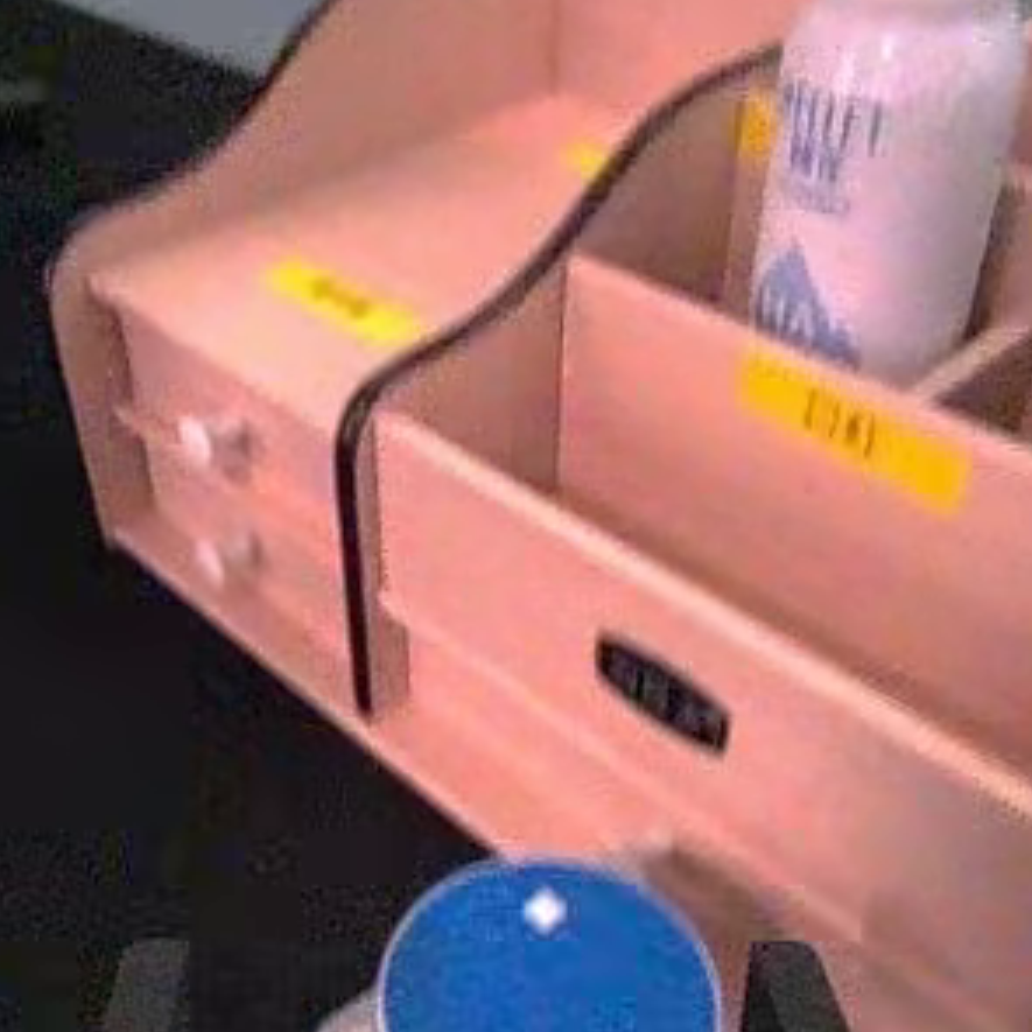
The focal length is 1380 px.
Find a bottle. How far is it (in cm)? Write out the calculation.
Position in the image: (907, 57)
Opposite edges: (781, 64), (1015, 107)
Span in pixels = √((1015 − 781)² + (107 − 64)²) = 238 px
True span ≈ 4.2 cm
Depth = focal length × true span / span in pixels = 1380 × 4.2 / 238 = 24.4 cm
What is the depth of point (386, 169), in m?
0.393
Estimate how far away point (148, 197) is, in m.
0.353
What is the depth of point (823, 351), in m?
0.277
